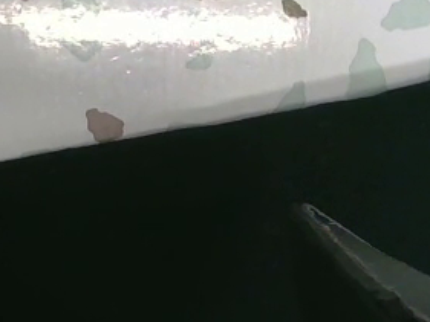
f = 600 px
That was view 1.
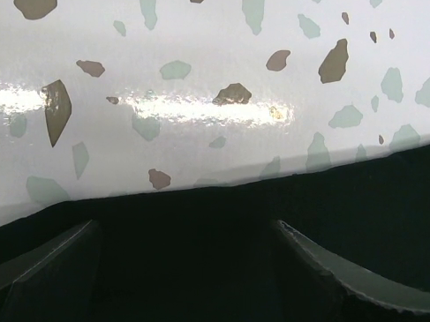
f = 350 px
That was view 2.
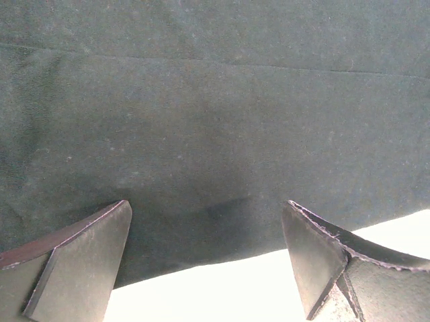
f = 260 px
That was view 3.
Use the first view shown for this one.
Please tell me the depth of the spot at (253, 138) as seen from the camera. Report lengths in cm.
17.3 centimeters.
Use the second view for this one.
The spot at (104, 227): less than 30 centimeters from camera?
Yes.
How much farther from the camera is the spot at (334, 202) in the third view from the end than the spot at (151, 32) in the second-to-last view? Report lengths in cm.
3.5 centimeters.
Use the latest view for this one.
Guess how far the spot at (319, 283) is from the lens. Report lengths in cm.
9.5 centimeters.
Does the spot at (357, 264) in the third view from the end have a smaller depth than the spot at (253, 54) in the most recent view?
Yes.
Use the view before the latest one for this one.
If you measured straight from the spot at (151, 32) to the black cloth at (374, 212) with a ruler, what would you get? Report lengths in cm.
15.0 centimeters.
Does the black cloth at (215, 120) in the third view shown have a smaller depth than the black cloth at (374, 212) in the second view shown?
Yes.
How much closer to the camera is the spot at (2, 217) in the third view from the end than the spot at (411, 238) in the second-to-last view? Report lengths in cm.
5.3 centimeters.
